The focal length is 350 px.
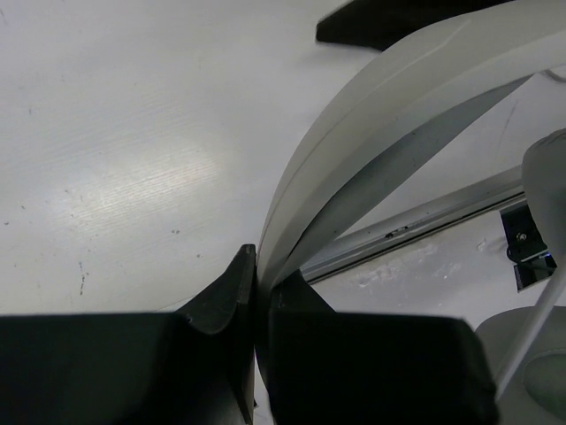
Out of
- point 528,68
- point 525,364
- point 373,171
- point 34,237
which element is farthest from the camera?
point 34,237

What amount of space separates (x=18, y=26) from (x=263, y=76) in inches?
10.86

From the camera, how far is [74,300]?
415 millimetres

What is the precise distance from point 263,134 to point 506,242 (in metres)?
0.374

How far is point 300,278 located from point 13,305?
45.0 cm

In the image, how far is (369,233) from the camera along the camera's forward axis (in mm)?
465

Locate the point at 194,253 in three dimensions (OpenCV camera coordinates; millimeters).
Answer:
(-110, 47, 432)

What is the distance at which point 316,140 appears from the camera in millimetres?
94

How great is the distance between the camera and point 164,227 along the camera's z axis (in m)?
0.424

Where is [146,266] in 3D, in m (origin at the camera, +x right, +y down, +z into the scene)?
(-0.167, 0.063, 0.424)

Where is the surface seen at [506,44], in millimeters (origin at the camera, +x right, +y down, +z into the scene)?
(44, -34, 68)

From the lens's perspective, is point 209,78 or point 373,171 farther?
point 209,78

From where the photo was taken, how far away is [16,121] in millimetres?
388

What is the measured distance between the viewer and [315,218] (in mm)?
91

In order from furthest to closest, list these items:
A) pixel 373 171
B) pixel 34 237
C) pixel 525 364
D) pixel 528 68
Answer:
1. pixel 34 237
2. pixel 525 364
3. pixel 373 171
4. pixel 528 68

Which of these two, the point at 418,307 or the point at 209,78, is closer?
the point at 209,78

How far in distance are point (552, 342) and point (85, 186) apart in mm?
445

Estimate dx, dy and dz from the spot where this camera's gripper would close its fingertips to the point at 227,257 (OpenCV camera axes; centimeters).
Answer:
(-6.4, 3.5, 28.9)

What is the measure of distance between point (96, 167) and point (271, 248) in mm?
384

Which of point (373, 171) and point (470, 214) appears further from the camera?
point (470, 214)

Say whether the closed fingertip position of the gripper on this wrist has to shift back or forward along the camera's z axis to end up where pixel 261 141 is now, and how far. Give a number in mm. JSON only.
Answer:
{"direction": "forward", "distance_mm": 283}

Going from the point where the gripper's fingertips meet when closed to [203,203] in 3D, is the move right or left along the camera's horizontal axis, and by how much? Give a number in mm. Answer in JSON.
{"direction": "left", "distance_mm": 91}

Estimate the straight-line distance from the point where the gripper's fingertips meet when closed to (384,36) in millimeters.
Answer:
129

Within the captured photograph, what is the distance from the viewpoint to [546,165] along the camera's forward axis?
0.148 metres

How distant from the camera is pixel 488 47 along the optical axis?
7.0cm

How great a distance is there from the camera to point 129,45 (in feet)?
1.311

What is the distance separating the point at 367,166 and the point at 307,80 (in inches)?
14.98
